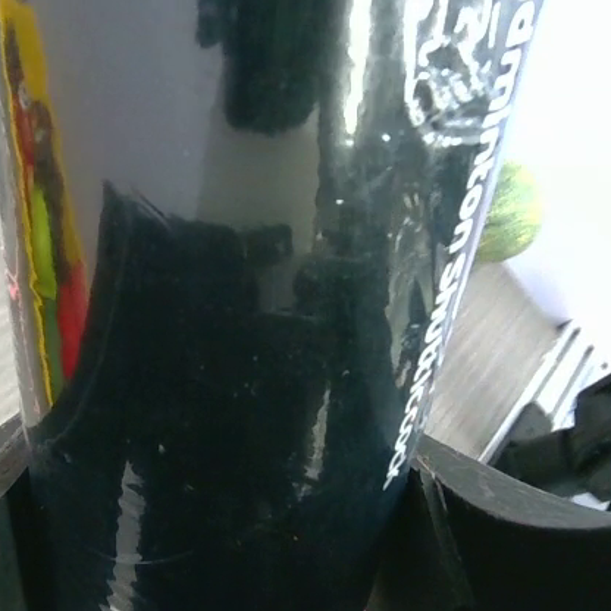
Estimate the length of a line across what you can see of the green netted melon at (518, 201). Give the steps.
Actual size ≈ 10.1 cm
Edge pixels: (502, 260), (528, 170)
Size in pixels = √((528 − 502)² + (260 − 170)²) = 94 px
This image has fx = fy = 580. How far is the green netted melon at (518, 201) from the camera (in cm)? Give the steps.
Distance = focal length × actual size ÷ size in pixels = 580 × 10.1 ÷ 94 = 62.3 cm
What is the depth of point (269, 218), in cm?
5.6
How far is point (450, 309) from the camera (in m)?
0.073
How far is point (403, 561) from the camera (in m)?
0.093
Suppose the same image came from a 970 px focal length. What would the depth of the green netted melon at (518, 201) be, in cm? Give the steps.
Distance = focal length × actual size ÷ size in pixels = 970 × 10.1 ÷ 94 = 104.2 cm
